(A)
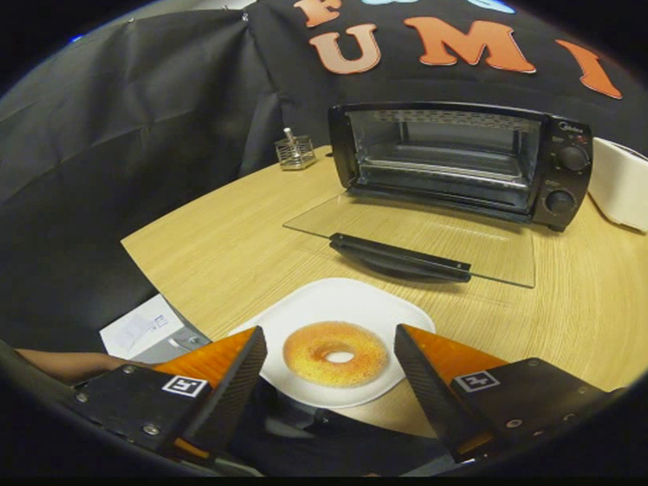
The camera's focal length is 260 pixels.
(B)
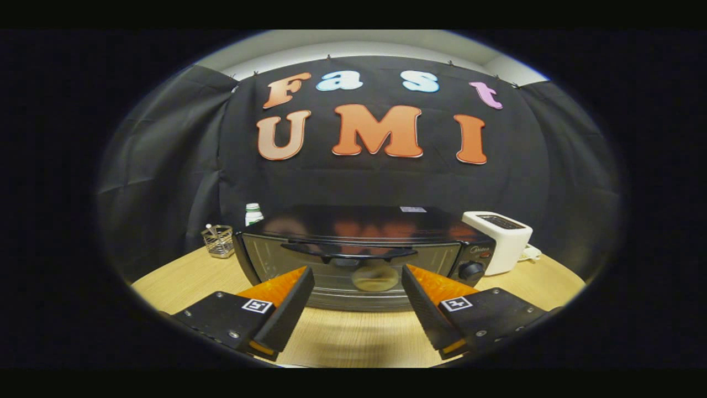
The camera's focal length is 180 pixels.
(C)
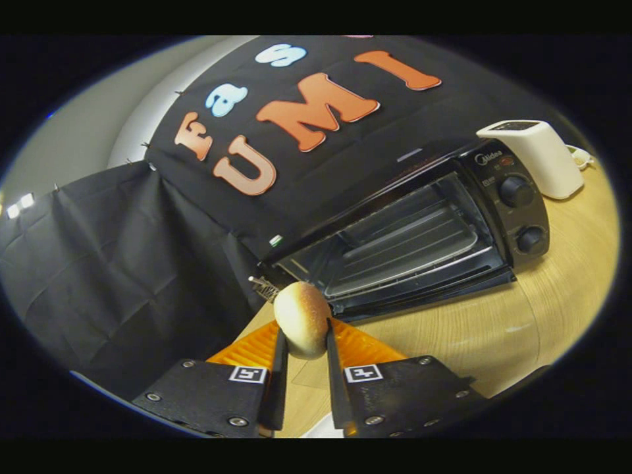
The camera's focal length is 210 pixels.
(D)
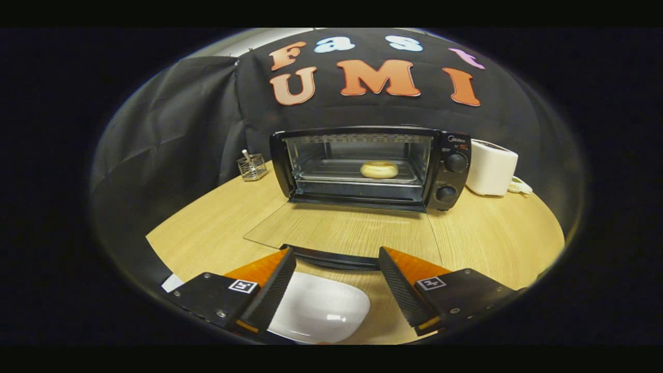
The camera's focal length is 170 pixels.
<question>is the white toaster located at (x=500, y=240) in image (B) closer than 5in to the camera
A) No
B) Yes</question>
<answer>A</answer>
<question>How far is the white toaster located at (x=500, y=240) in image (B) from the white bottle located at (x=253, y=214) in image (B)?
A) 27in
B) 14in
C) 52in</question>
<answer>A</answer>
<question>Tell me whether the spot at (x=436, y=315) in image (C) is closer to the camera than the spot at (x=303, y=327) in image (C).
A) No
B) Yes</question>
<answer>A</answer>
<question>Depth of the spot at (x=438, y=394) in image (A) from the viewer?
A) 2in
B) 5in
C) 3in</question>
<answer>C</answer>
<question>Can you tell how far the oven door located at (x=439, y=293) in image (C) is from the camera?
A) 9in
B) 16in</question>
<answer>A</answer>
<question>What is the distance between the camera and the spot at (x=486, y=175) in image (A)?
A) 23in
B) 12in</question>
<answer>B</answer>
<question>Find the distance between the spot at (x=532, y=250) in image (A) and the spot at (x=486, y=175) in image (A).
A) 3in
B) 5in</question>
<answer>B</answer>
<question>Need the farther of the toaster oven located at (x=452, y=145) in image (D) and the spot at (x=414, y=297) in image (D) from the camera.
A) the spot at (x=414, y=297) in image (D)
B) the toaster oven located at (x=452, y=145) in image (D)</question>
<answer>B</answer>
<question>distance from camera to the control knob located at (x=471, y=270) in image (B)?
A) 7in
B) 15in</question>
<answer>A</answer>
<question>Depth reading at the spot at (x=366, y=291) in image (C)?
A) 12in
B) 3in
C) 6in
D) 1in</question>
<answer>A</answer>
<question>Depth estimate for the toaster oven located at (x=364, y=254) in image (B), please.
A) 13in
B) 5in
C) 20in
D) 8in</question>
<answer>D</answer>
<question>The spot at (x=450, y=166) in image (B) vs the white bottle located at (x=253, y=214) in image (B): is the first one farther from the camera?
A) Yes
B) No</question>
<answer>A</answer>
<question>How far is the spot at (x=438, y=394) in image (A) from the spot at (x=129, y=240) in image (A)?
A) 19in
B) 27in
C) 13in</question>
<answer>B</answer>
